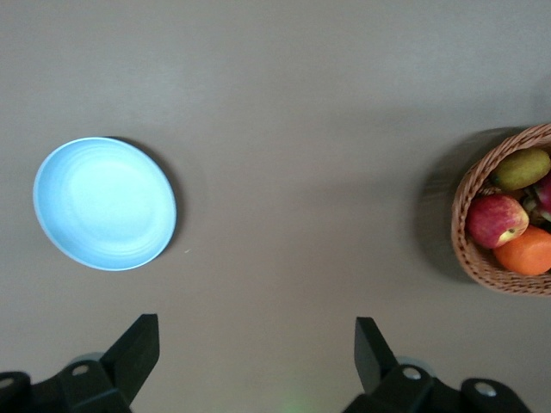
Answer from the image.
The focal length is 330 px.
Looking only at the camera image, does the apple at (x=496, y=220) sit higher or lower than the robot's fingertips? In the camera image, the apple at (x=496, y=220) appears higher than the robot's fingertips.
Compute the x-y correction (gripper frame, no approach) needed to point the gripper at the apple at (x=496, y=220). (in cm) Shift 29.0 centimetres right and 2.6 centimetres up.
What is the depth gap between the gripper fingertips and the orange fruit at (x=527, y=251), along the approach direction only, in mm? 282 millimetres ahead.
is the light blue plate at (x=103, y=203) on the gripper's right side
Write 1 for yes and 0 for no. 0
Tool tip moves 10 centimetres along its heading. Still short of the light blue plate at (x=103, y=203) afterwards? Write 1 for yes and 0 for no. 1
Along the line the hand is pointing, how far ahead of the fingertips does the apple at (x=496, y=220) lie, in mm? Still 265 millimetres.
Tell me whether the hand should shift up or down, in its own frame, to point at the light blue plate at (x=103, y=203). The gripper should go up.
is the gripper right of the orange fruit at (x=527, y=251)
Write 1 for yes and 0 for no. 0
